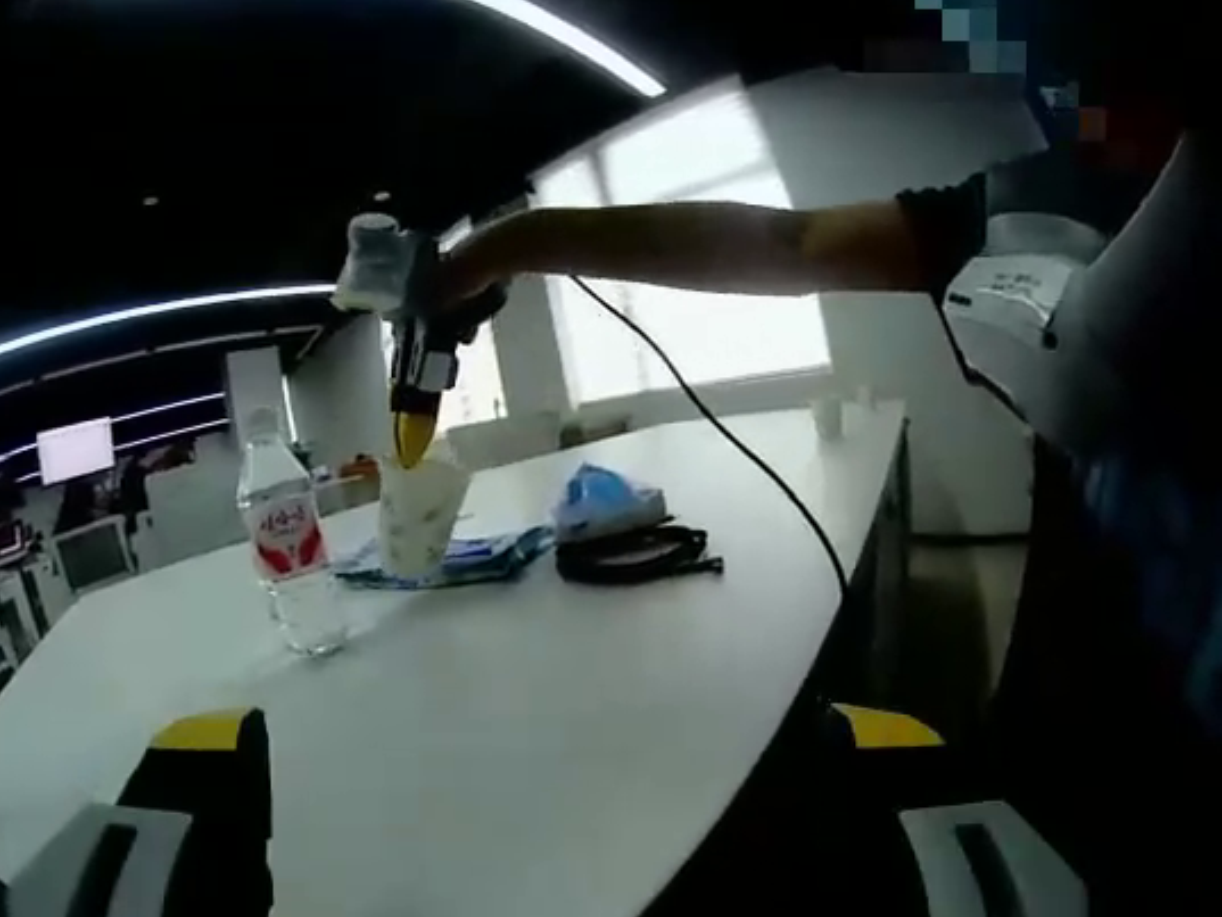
Prompt: If a zoomed-in crop is centered on the black strap at <647, 556> and I want it on the cup at <419, 504> instead, which way do I slide the crop, left or right? Answer in JSON.
Response: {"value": "left"}

Prompt: If a finger tracing straight across the picture must touch the cup at <419, 504> before the black strap at <647, 556>, does it start from the left or right? Answer in JSON.
Response: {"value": "left"}

